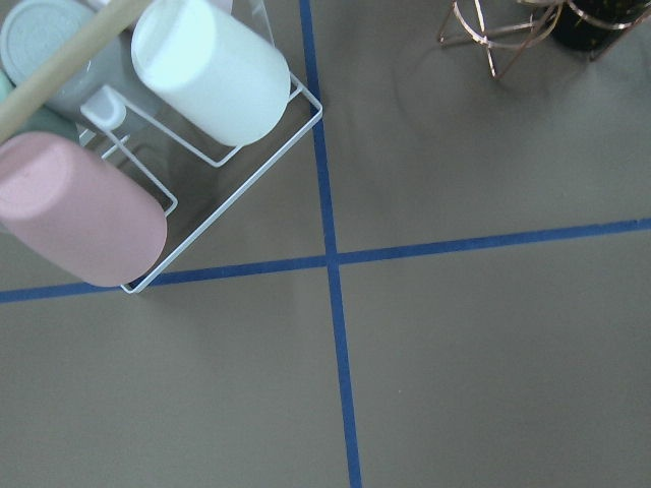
Estimate the camera's range to the point at [377, 63]. [centimetres] 42.1
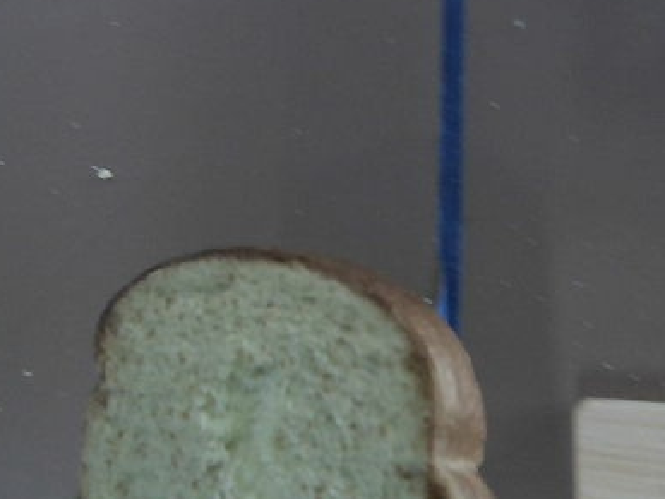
Estimate the camera's range to the point at [266, 40]. [centimetres] 36.5
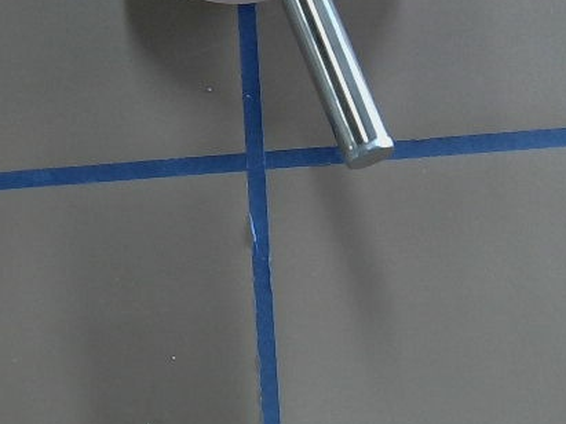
Estimate the camera's range to the point at [185, 335]. [centimetres] 34.7
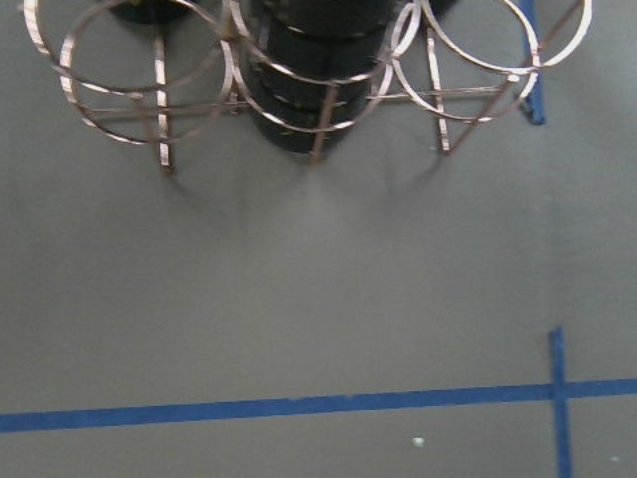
Estimate the camera's range to the point at [162, 120]. [centimetres] 38.4
